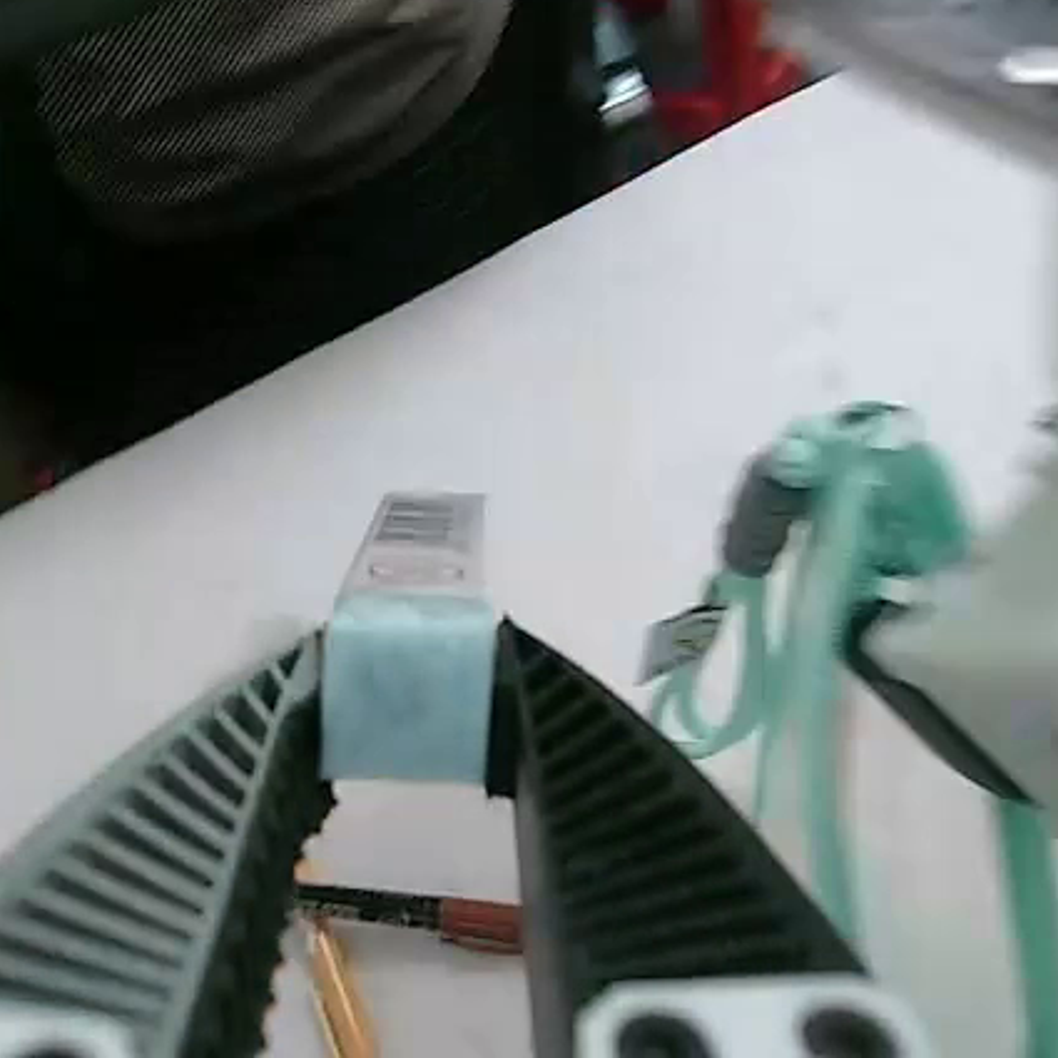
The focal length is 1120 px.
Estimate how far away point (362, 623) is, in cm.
12.2
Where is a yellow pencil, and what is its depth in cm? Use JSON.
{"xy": [334, 997], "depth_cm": 39.6}
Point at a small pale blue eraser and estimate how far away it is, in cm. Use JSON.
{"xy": [409, 698], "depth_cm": 12.0}
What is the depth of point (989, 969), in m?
0.33
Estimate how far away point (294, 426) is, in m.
0.55
